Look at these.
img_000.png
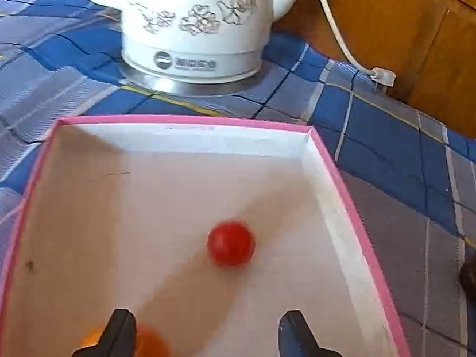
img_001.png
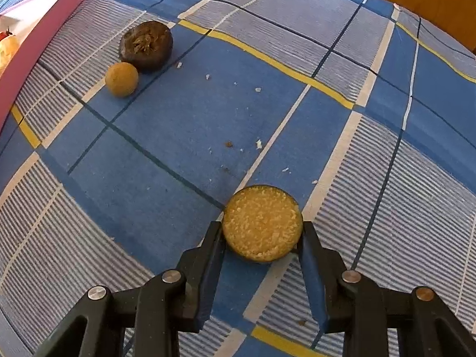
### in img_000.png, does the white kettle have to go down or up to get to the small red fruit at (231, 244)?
Down.

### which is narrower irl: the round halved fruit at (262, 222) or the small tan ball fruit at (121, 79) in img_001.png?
The small tan ball fruit.

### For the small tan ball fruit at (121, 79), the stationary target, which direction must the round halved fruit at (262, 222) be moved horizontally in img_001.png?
Left.

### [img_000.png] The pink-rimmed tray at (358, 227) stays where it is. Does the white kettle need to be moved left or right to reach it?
Right.

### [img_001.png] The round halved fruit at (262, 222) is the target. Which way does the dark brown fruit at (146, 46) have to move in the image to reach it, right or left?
Right.

